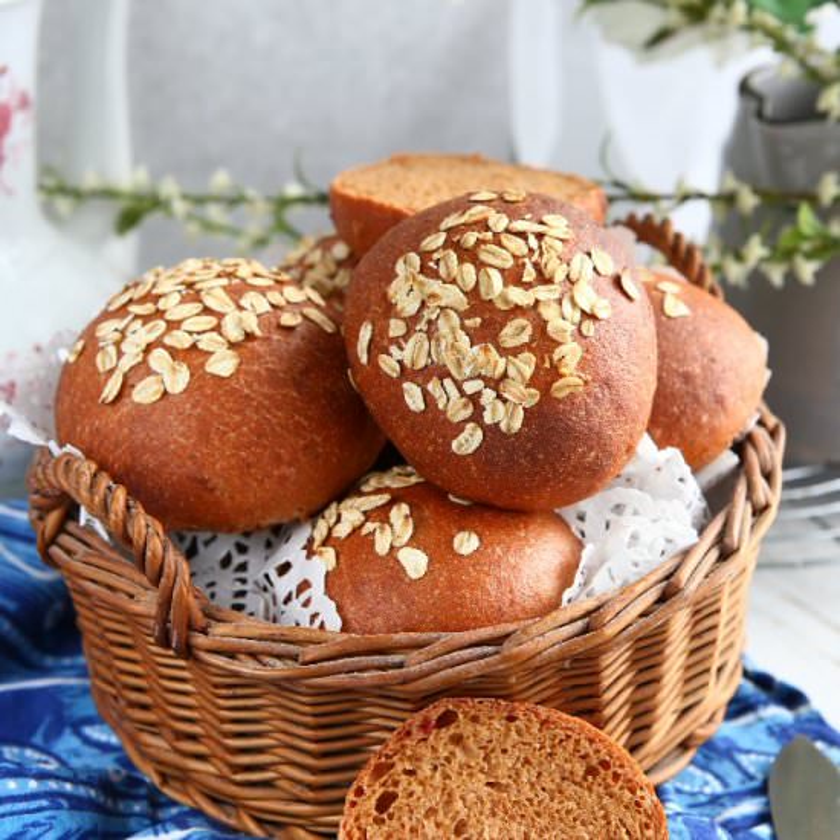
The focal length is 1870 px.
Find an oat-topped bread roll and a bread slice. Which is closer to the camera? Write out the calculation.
Oat-topped bread roll: pixel (217, 397), depth: about 58.5 cm
Bread slice: pixel (437, 185), depth: about 68.5 cm
Compare the depths: 58.5 < 68.5
Closer: oat-topped bread roll
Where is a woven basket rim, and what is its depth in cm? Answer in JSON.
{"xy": [385, 649], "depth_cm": 53.7}
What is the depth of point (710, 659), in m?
0.62
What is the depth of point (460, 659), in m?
0.53
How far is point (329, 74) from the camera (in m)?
0.88
